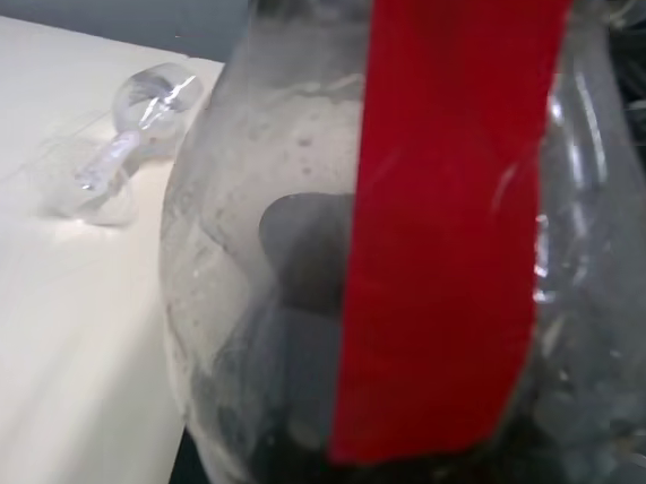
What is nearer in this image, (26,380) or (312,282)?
(312,282)

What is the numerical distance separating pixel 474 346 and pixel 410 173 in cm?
5.0

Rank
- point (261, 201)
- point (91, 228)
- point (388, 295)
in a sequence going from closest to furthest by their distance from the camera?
point (388, 295) → point (261, 201) → point (91, 228)

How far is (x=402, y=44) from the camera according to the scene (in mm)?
121

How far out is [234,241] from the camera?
16.2 cm

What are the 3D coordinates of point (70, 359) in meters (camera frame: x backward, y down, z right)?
(-0.238, 0.064, -0.137)

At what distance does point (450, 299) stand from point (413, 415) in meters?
0.034

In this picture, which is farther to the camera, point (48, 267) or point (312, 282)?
point (48, 267)

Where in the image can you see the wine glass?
(138,136)

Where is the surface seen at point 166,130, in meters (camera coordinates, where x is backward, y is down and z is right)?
(-0.453, -0.114, -0.160)

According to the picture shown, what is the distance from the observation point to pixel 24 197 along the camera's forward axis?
34.1cm

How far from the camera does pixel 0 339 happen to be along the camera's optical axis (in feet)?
0.788

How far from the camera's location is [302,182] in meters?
0.173

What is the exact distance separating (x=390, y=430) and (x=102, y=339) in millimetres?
193

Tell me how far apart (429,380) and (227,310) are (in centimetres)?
7.2

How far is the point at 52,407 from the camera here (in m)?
0.217

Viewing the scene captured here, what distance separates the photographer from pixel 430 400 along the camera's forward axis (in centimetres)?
12.2

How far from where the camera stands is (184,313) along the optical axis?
17.4cm
